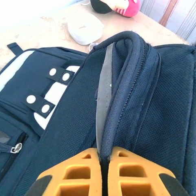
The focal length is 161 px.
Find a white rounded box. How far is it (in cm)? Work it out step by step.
Position in the image: (84, 28)
Opposite edges: (73, 16), (96, 40)
Size in pixels = √((96 − 73)² + (40 − 16)²) = 33 px
Physical size ≈ 10.5 cm
Distance from the camera = focal length × physical size ÷ size in pixels = 161 × 10.5 ÷ 33 = 51.2 cm
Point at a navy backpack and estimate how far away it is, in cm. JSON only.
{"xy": [165, 102], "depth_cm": 10.1}
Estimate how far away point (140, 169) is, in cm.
7.0
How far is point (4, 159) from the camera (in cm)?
26.1
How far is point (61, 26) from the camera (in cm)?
52.2
